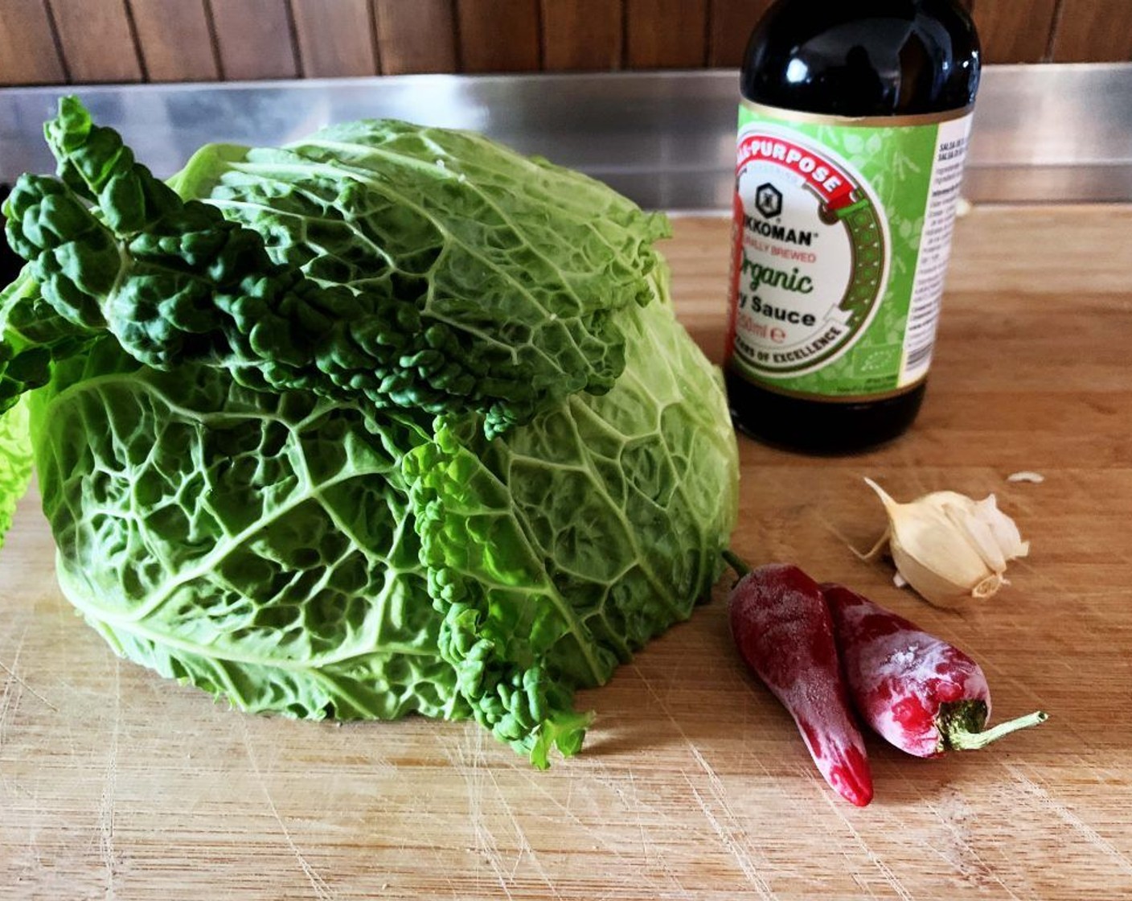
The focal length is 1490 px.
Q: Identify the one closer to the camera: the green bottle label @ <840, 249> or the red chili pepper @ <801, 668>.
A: the red chili pepper
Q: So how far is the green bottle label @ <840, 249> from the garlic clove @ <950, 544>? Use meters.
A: 0.082 m
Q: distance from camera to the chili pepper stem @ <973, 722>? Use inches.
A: 12.6 in
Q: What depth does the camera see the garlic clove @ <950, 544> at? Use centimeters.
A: 36.5 cm
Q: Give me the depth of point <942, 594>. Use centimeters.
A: 36.5 cm
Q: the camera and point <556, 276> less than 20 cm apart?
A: no
